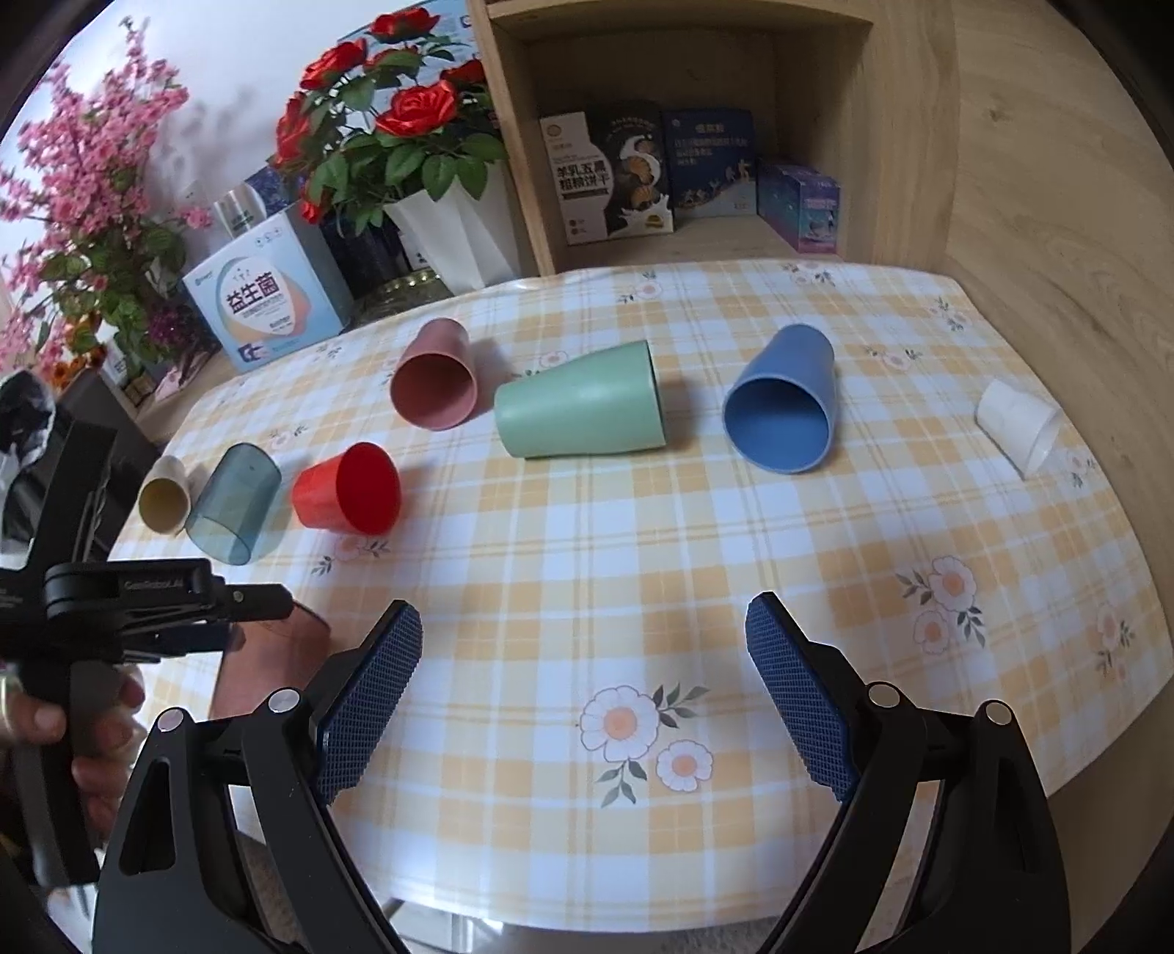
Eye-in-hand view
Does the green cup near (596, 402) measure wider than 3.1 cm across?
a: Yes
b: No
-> a
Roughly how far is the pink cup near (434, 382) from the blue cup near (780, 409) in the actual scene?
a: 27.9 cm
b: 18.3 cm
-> a
